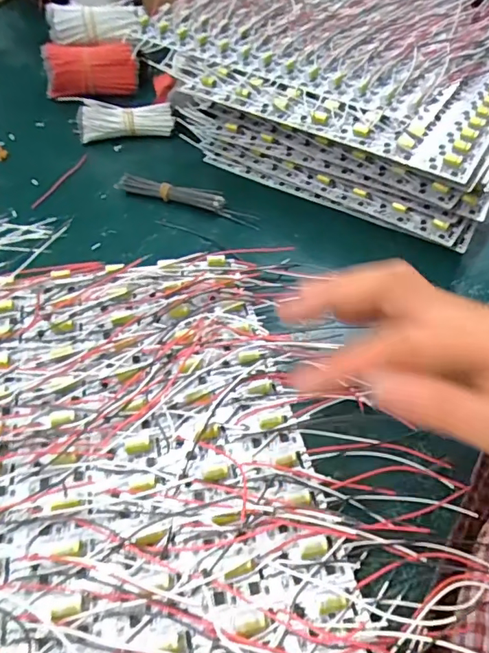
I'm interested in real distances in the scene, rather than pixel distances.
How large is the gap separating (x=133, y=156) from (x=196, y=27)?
5.48 inches

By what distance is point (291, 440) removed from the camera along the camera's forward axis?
0.266 m

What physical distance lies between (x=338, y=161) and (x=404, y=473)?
0.260 metres

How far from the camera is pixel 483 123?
15.43 inches

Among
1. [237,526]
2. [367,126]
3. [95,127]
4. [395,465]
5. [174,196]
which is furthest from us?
[95,127]

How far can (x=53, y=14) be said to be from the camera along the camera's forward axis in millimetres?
525

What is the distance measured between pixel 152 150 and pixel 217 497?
0.366 m

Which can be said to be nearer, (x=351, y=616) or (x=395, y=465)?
(x=351, y=616)

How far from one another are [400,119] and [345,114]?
43 millimetres

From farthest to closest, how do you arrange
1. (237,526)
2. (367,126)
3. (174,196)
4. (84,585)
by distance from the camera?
(174,196), (367,126), (237,526), (84,585)

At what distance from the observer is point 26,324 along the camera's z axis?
30.6 cm

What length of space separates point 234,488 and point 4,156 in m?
0.380

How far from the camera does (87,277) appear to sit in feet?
1.093

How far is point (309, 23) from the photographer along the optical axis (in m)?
0.479

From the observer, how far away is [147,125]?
19.30 inches

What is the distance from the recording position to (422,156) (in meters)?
0.362

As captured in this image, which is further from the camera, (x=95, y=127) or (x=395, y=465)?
(x=95, y=127)

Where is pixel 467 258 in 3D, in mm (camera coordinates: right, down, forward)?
(174, -53, 390)

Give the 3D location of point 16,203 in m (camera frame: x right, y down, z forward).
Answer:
(-0.185, -0.100, 0.407)

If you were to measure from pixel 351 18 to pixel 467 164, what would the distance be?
0.743ft

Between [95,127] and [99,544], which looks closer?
[99,544]

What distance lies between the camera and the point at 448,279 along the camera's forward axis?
375 mm

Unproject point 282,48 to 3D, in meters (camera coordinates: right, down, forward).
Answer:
(0.035, -0.252, 0.455)
